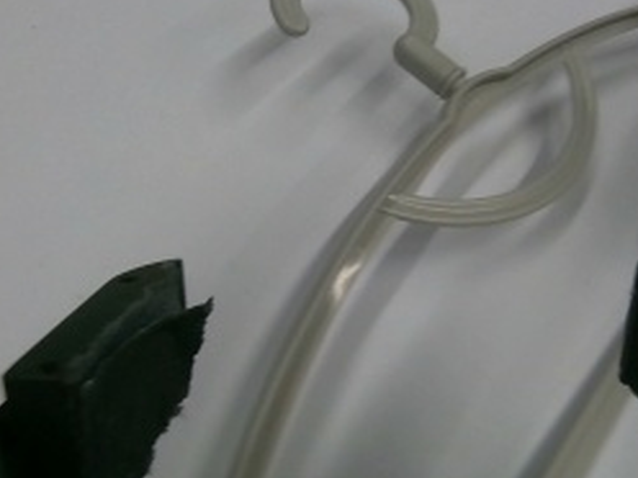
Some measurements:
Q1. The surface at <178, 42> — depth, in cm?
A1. Depth: 26.8 cm.

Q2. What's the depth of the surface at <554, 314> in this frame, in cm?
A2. Looks like 18.6 cm.

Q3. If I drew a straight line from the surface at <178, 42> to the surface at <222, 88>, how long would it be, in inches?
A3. Estimated: 1.5 in.

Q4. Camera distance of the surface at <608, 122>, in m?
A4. Estimated at 0.241 m.

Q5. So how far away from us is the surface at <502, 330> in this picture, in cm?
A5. About 18.2 cm.

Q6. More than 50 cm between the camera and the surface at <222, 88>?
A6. No.

